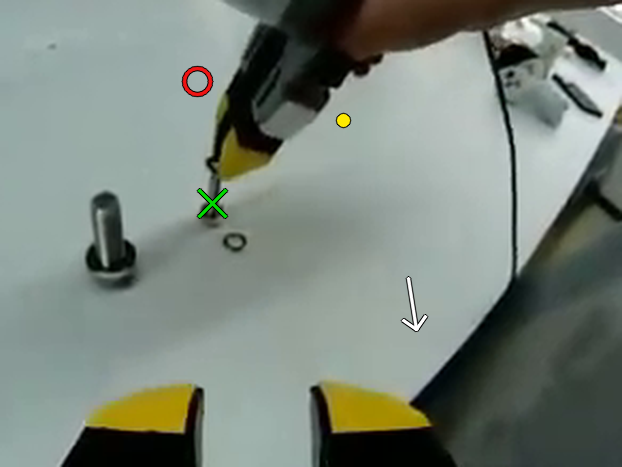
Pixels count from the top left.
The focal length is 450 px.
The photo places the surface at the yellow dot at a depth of 512 millimeters.
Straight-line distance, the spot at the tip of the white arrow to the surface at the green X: 181 millimeters.
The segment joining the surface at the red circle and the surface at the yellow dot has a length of 180 millimeters.
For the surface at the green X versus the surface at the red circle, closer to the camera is the surface at the green X.
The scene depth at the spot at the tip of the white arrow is 325 millimeters.
